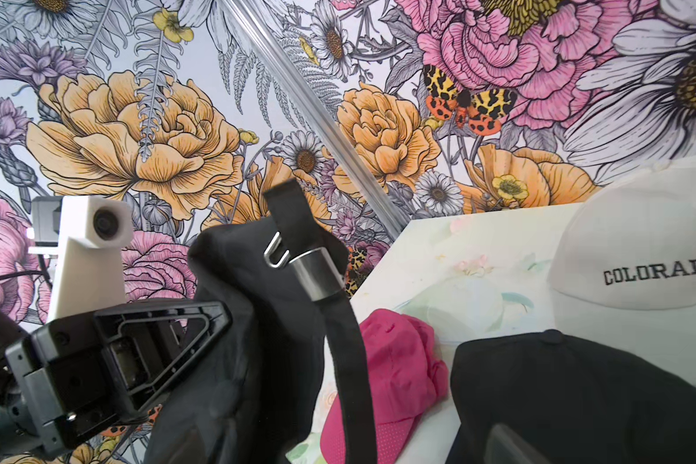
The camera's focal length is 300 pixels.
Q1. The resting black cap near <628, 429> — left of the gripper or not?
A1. No

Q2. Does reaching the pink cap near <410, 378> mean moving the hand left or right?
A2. right

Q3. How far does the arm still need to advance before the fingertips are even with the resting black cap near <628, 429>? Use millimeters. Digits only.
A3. 66

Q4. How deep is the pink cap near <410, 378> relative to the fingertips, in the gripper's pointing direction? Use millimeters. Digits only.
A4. 225

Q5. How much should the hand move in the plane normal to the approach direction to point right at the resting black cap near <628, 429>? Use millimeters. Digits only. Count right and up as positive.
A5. 181, -83

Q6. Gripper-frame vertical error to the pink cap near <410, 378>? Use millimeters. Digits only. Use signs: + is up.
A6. -206

